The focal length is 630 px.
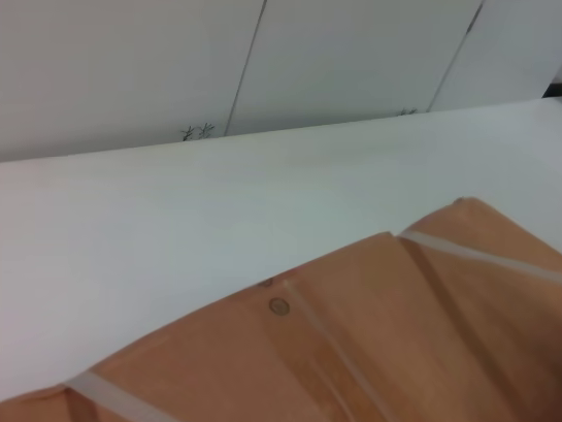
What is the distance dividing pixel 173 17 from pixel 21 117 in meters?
0.176

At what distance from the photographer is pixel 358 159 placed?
79.7 cm

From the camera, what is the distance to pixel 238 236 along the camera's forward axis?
1.940 feet

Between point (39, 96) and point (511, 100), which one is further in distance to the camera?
point (511, 100)

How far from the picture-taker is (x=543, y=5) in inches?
40.31

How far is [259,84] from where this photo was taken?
0.750 metres

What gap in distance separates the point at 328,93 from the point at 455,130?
245mm

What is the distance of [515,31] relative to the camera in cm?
101.8

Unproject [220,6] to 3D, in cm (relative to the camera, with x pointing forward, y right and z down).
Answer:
(64.7, -6.3, -21.0)

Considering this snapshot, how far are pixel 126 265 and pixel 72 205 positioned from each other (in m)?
0.090

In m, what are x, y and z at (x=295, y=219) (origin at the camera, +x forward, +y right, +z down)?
(0.643, 0.015, 0.008)

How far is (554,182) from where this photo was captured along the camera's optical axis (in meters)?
0.901

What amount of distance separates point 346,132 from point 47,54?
0.422 m

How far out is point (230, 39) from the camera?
0.681 metres

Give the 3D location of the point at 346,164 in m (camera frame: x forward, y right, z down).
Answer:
(0.778, 0.081, -0.057)

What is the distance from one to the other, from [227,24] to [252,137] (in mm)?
151

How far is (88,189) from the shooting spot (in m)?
0.589

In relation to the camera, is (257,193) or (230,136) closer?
(257,193)

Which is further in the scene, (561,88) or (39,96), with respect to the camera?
(561,88)

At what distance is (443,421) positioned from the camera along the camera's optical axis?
442 millimetres

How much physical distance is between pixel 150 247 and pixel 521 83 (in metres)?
0.857

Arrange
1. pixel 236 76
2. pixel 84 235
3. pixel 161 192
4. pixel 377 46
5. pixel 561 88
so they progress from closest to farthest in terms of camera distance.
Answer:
pixel 84 235 → pixel 161 192 → pixel 236 76 → pixel 377 46 → pixel 561 88

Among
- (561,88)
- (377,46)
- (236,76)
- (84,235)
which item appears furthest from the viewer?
(561,88)
